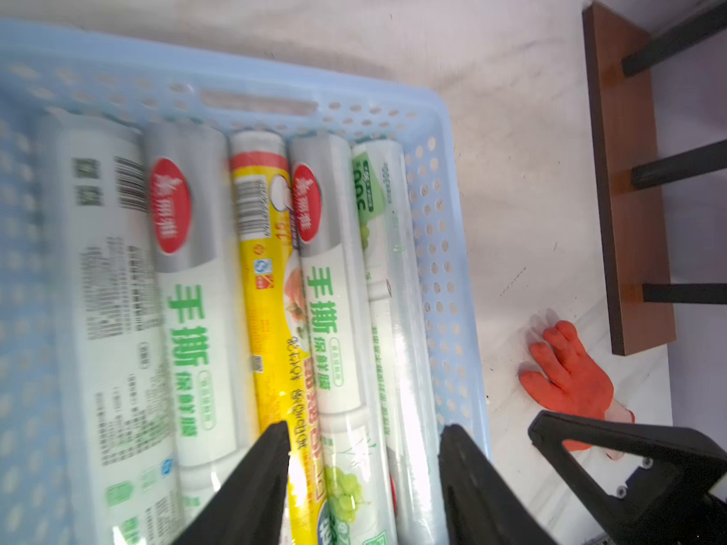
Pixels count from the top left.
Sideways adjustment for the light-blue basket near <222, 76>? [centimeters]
7.5 cm left

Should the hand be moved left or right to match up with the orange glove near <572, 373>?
right

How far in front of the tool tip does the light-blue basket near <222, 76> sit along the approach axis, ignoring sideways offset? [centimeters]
11.9 cm

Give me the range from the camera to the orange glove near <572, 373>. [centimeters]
36.5 cm

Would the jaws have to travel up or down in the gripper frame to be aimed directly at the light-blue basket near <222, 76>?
up

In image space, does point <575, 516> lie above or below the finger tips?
below

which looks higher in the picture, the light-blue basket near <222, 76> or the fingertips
the light-blue basket near <222, 76>

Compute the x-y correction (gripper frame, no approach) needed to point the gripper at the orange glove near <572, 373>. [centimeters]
24.2 cm right, 18.2 cm down

